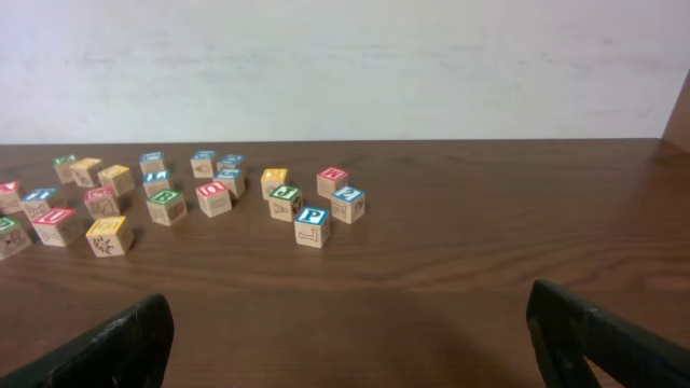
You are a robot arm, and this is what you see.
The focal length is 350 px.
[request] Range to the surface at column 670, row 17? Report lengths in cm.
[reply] Roughly 51.5 cm
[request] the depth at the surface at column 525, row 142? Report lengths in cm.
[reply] Roughly 60.4 cm
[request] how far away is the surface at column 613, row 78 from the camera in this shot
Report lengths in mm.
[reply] Roughly 560 mm
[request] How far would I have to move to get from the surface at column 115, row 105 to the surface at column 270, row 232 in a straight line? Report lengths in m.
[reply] Roughly 0.410 m
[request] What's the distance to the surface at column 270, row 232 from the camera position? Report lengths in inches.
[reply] Roughly 15.8 in
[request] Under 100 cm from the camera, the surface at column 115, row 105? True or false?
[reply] True
